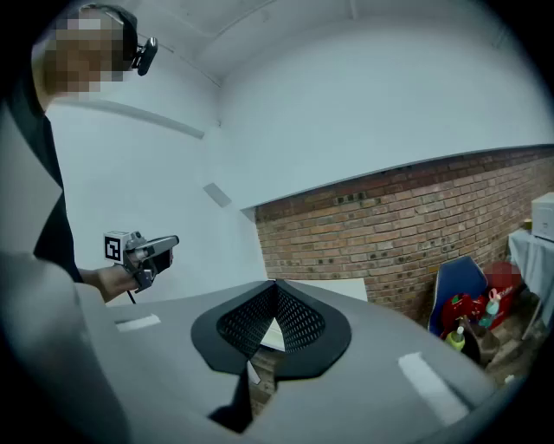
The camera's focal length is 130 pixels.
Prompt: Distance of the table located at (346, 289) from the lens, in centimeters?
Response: Depth: 72.1 cm.

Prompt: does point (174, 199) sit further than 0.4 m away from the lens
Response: Yes

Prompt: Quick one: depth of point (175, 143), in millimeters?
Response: I'd estimate 792 mm.

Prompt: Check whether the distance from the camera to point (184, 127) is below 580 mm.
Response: No

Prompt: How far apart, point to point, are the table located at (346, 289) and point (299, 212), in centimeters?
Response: Somewhere around 62.6 cm.

